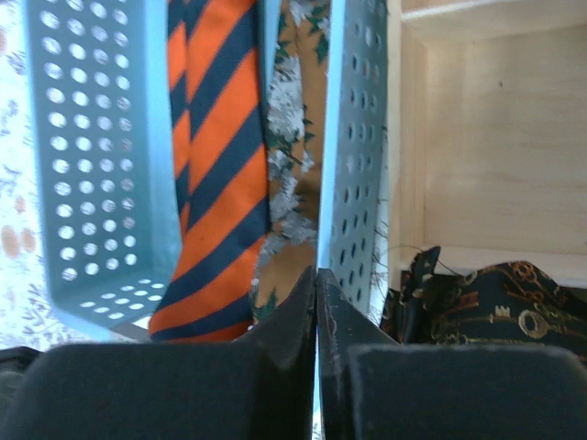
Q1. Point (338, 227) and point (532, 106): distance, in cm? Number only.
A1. 11.1

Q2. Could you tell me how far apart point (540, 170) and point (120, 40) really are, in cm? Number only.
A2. 28.2

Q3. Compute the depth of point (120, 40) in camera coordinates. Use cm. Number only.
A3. 28.7

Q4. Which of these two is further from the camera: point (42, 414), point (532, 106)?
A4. point (532, 106)

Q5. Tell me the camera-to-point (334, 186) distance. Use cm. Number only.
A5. 16.0

